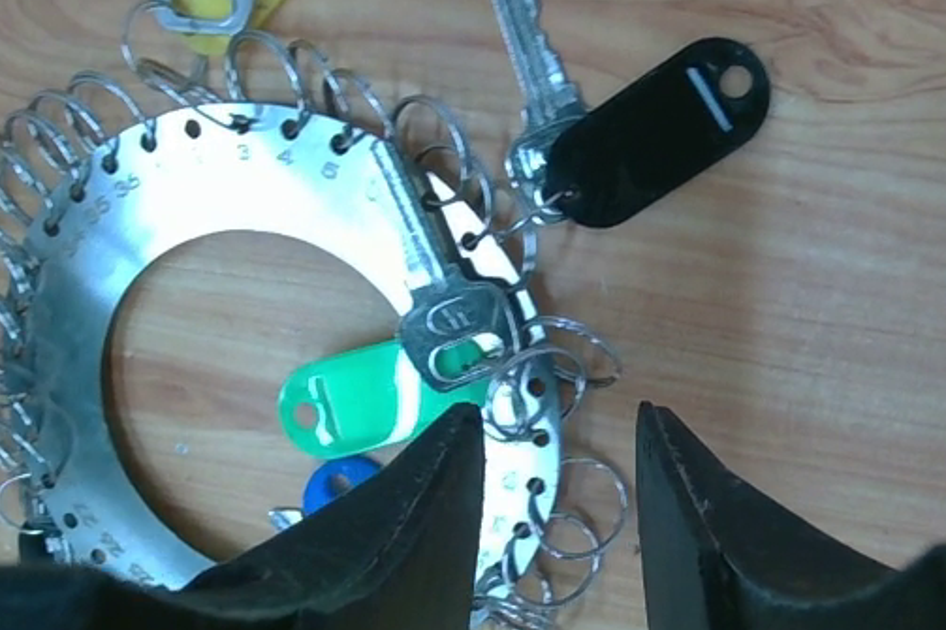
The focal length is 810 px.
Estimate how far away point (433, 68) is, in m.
0.17
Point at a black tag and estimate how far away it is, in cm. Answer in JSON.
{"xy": [670, 125], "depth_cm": 15.9}
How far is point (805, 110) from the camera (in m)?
0.16
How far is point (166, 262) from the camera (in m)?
0.19
